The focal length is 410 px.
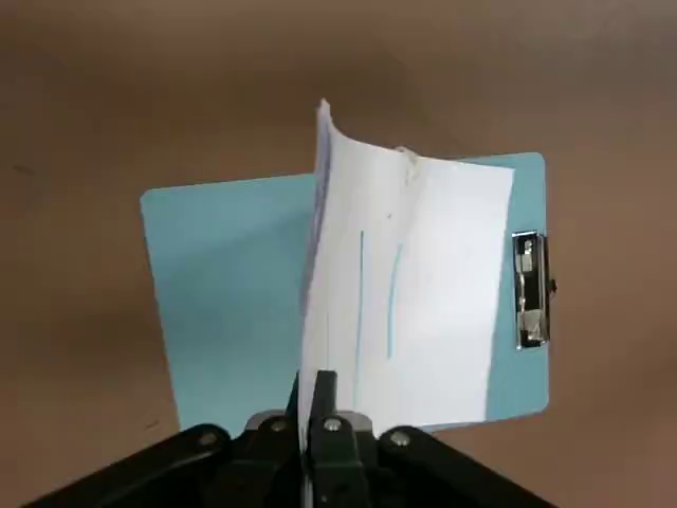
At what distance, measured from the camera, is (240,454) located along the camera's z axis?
0.315 ft

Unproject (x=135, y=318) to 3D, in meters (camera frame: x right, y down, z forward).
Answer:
(-0.152, 0.043, 0.303)

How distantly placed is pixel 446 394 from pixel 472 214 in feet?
0.487

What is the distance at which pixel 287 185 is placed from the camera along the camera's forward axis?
11.92 inches

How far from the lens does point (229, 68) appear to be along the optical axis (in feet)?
0.941

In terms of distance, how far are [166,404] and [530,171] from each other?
0.338m

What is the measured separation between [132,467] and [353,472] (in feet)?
0.166

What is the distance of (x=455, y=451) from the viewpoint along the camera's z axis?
0.099 meters

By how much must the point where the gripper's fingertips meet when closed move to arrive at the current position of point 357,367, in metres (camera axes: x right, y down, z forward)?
(0.021, 0.030, 0.152)

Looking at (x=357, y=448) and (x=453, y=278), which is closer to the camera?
(x=357, y=448)

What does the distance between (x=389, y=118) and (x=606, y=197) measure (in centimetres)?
19.3

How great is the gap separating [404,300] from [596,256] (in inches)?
6.74

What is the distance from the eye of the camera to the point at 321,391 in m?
0.133

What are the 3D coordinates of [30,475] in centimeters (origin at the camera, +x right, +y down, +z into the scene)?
(-23.6, 16.4, 31.0)

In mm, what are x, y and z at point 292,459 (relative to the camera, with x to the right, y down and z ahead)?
(-12, 49, 99)

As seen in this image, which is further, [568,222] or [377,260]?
[568,222]

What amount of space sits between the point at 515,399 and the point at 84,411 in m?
0.347

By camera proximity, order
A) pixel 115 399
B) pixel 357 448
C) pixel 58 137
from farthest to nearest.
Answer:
1. pixel 115 399
2. pixel 58 137
3. pixel 357 448

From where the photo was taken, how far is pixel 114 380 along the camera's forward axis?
1.009 ft

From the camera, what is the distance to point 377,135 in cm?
30.6

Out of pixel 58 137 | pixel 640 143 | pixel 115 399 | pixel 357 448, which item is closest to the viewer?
pixel 357 448

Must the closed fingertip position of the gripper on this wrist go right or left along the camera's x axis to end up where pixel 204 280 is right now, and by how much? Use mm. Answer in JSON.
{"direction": "left", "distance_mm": 93}

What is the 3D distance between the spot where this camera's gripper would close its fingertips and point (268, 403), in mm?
187

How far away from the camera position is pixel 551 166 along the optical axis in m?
0.326

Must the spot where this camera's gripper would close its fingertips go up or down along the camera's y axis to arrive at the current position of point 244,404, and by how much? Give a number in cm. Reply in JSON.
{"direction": "down", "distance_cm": 6.4}

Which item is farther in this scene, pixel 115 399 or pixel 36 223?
pixel 115 399

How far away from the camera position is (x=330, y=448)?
0.097 meters
